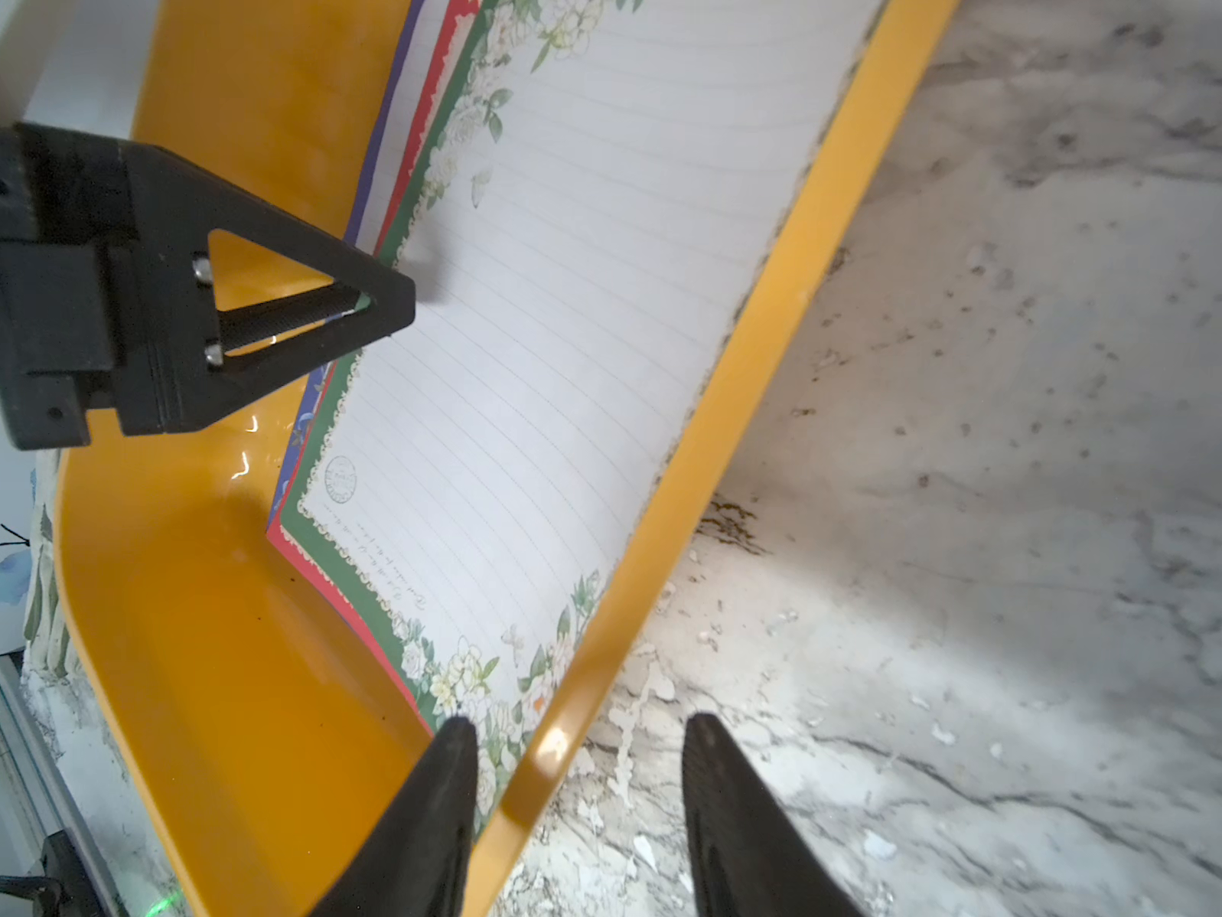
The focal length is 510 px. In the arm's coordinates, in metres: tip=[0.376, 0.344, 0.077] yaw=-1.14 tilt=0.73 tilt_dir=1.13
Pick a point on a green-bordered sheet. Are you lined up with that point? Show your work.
Green-bordered sheet: pixel (544, 318)
Spot straight below the gripper: (569, 749)
Offset right in the image ≈ -0.037 m
Offset up in the image ≈ 0.096 m
Image right, in the arm's axes = (cos(yaw), sin(yaw)) = (cos(-1.14), sin(-1.14)) = (0.418, -0.909)
Image up, in the arm's axes = (-sin(yaw), cos(yaw)) = (0.909, 0.418)
Move = offset right × image right + offset up × image up = -0.037 × (0.418, -0.909) + 0.096 × (0.909, 0.418) = (0.072, 0.074) m
Goal = tip + move = (0.376, 0.344) + (0.072, 0.074) = (0.448, 0.418) m
Length of the move = √(0.072² + 0.074²) = 0.103 m
Lined up (within 0.02 m)? 0.103 ≥ 0.02, so no
